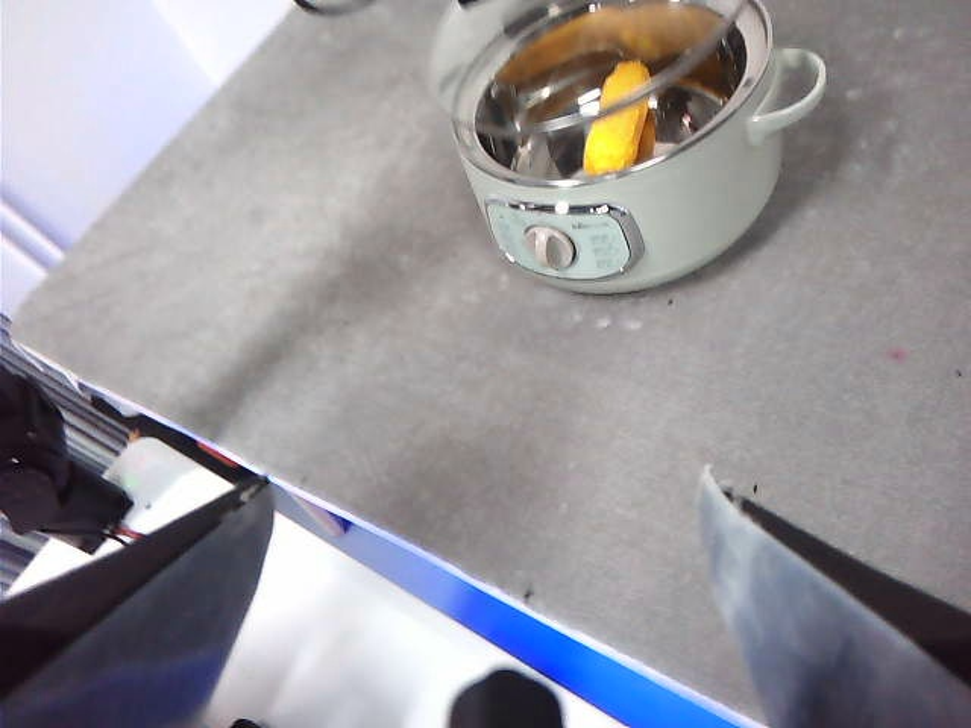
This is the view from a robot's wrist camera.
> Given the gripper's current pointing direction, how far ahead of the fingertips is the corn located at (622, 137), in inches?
around 16.2 inches
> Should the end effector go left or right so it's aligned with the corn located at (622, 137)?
right
